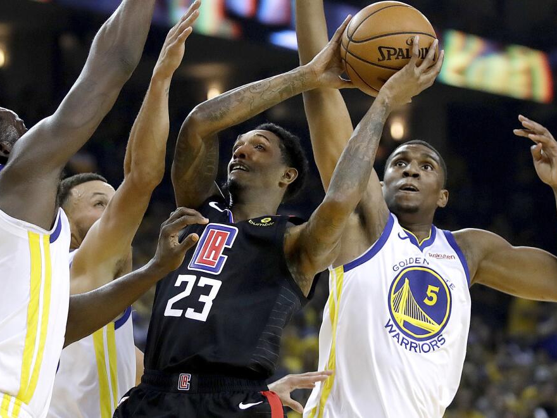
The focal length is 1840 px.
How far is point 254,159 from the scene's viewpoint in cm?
830

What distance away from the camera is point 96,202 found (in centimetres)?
951

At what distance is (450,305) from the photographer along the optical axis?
8887 mm

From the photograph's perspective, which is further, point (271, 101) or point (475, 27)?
point (475, 27)

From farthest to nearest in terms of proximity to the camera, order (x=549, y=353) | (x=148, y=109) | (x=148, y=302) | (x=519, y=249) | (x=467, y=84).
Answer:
(x=467, y=84), (x=549, y=353), (x=148, y=302), (x=519, y=249), (x=148, y=109)

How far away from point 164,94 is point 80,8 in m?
19.6

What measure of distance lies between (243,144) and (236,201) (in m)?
0.29

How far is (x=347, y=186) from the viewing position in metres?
7.31

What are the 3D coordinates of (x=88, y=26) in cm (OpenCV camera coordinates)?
(-317, -306, 3074)

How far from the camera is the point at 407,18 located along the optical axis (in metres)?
8.12

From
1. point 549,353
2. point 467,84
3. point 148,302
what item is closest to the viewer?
point 148,302

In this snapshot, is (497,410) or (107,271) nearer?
(107,271)

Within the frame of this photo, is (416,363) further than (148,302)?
No

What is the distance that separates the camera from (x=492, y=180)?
126 ft

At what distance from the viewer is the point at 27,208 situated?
20.4ft

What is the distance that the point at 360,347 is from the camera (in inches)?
337

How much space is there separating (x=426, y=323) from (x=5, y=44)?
24179mm

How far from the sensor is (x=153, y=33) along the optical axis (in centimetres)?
3052

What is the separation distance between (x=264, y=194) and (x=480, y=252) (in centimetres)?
184

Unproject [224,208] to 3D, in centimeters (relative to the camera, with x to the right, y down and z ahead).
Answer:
(-24, 0, 815)

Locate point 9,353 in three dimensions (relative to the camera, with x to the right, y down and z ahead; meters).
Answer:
(-0.89, 0.48, 6.04)

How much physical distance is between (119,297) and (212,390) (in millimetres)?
545

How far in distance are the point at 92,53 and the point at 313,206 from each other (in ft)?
81.7
